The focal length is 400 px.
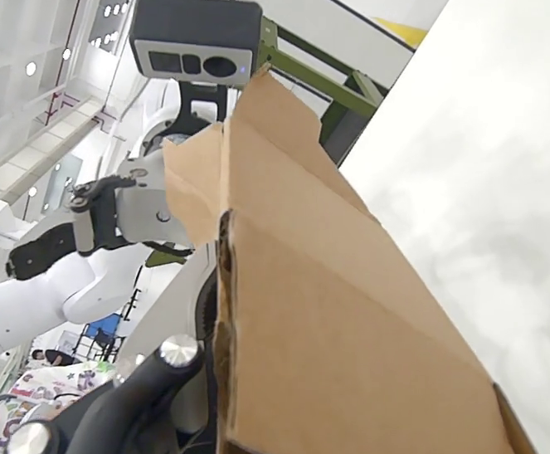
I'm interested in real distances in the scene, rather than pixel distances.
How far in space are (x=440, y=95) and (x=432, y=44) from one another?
94 mm

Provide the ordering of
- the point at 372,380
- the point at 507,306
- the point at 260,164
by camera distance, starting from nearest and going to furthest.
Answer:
the point at 372,380
the point at 260,164
the point at 507,306

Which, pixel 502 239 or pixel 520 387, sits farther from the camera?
pixel 502 239

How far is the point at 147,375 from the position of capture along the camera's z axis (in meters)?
0.075

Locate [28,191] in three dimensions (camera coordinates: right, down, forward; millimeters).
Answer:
(-3491, -531, 5315)

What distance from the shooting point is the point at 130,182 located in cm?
22.3

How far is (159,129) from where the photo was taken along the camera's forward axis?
288 millimetres

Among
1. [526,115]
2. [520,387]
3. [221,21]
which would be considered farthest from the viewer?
[526,115]

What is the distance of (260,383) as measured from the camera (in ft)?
0.199

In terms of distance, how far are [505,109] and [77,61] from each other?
21.952 ft

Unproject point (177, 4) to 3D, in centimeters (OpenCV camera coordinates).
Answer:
(-4.8, -11.2, 19.2)

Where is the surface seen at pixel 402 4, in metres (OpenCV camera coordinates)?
(0.570, -0.994, 1.763)

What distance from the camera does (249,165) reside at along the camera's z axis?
0.097 meters

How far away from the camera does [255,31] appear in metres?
0.192

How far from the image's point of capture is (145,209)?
0.750ft

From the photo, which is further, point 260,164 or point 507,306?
point 507,306

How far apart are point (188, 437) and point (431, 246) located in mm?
328

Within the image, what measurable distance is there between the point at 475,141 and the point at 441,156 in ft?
0.132

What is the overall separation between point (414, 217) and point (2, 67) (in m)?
6.148

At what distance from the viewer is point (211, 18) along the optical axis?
192mm

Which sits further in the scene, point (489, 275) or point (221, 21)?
point (489, 275)

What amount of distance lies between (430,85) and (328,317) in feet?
1.502

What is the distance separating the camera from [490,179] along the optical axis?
33.1 centimetres
